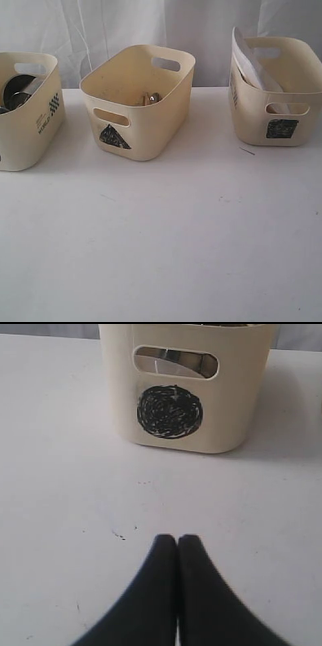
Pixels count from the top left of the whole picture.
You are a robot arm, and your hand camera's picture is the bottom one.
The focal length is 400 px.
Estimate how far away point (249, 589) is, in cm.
29.6
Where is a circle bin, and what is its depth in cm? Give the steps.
Location: (238, 427)
Edges: (105, 366), (265, 366)
Apparent span = 265 - 105 = 160 px
Actual span ~ 15.5 cm
Depth = focal length * actual span / apparent span = 400 * 15.5 / 160 = 38.8 cm
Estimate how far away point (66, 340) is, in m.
0.69
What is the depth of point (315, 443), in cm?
46.4
